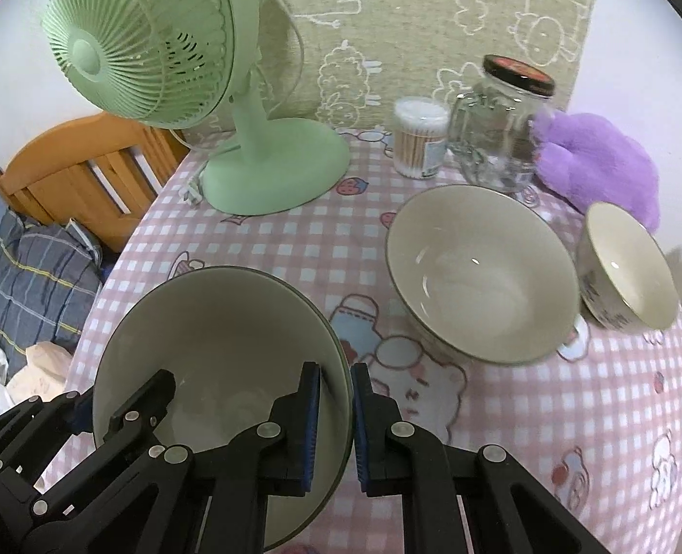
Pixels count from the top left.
(1) Give a pixel on the green desk fan, and its distance along the optical axis in inches. Not visible? Then just say "None".
Solution: (x=277, y=169), 11 in
(2) how far is the large cream bowl at (x=480, y=275) from pixel (x=534, y=206) in real life
(Unit: inches) Round it. Leave out the unit. Not visible? Then just say "None".
Solution: 6
(3) For pixel (x=276, y=488) and pixel (x=491, y=245), whose distance to the camera is larger?
Solution: pixel (x=491, y=245)
(4) What's the as-the-crow-flies distance from pixel (x=165, y=397) to pixel (x=163, y=349), in inches? Round it. Leave out the unit.
Solution: 1
(5) Is it the case that pixel (x=98, y=357) lies farther from the camera than the pink-and-white checked cloth at (x=553, y=401)? Not visible? Then just say "None".
Solution: Yes.
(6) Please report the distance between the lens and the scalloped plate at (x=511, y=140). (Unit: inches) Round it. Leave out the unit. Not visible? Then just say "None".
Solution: None
